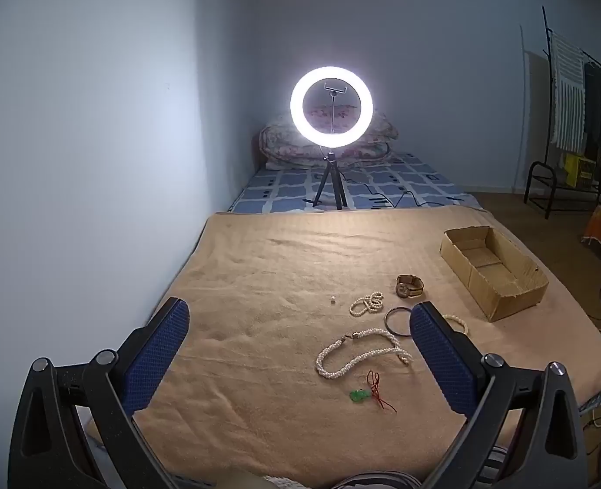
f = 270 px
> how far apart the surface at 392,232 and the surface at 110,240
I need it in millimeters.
683mm
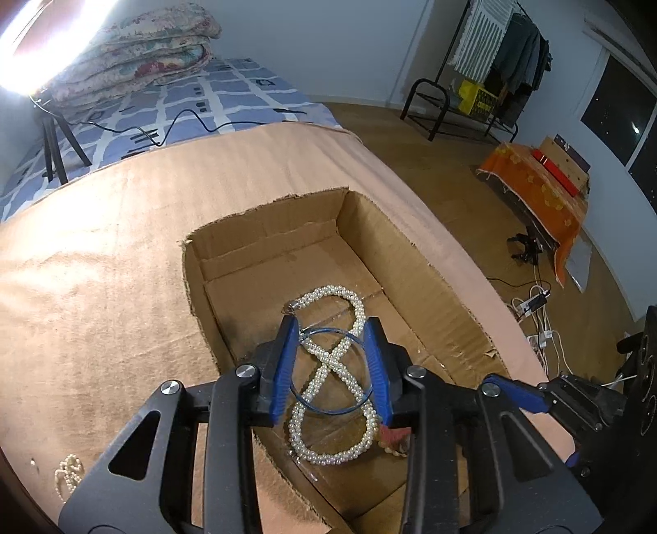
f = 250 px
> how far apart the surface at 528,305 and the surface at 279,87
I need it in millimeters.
1134mm
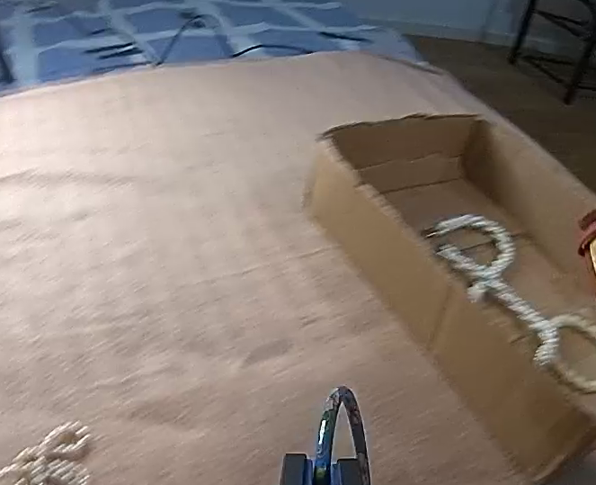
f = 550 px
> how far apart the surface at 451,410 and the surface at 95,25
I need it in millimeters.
735mm
